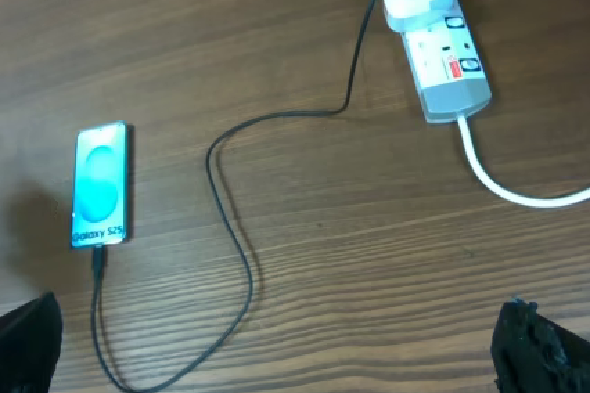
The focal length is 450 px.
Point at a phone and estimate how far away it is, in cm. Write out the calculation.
Location: (99, 227)
Endpoints: (99, 246), (101, 127)
Size in pixels = √((101 - 99)² + (246 - 127)²) = 119 px
True size ≈ 14.4 cm
Depth = focal length · true size / size in pixels = 450 · 14.4 / 119 = 54.5 cm
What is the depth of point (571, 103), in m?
0.44
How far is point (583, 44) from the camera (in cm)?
46.1
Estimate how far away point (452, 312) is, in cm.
39.8
